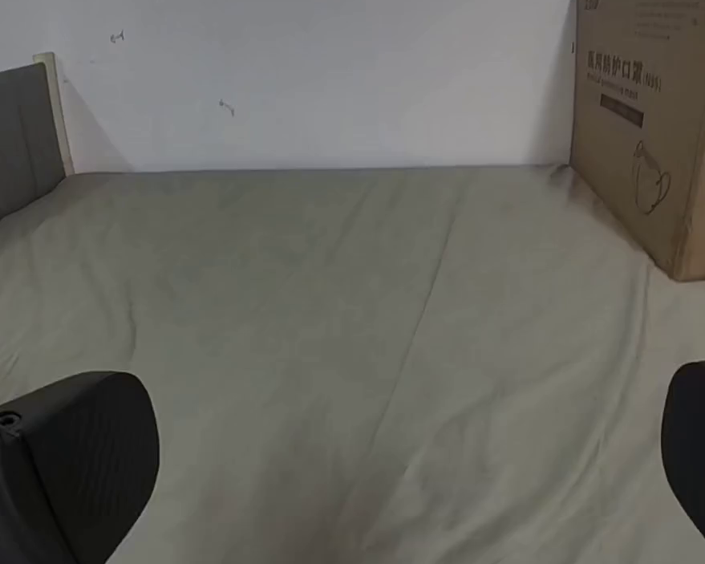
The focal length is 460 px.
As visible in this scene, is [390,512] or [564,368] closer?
[390,512]

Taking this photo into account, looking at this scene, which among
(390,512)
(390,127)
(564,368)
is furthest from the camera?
(390,127)

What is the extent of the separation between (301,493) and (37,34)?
4.813 feet

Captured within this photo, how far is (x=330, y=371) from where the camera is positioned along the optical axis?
0.529 metres

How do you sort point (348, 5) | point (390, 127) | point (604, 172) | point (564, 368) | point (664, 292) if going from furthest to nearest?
1. point (390, 127)
2. point (348, 5)
3. point (604, 172)
4. point (664, 292)
5. point (564, 368)

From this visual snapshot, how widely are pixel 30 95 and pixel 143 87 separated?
35.7 cm

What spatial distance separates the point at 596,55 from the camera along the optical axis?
0.821 metres

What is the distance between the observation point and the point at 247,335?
0.590 m

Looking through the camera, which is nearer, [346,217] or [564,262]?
[564,262]

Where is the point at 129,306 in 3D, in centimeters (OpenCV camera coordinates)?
(-33.5, 5.1, 65.1)

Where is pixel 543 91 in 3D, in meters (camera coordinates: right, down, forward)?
(0.488, -0.470, 1.016)

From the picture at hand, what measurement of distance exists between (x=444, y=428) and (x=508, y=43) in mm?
937

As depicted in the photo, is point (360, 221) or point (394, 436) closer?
point (394, 436)

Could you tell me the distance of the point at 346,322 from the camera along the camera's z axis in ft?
1.993

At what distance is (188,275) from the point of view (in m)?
0.726

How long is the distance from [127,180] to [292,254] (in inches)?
27.11

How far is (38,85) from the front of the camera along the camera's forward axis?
105.6 centimetres

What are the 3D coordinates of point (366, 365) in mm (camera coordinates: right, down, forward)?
(15, 98, 535)

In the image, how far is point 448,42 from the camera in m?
0.981

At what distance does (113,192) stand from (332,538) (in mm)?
1042

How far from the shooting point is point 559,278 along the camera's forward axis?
2.108ft

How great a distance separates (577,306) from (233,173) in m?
0.909

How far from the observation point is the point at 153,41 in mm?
1055
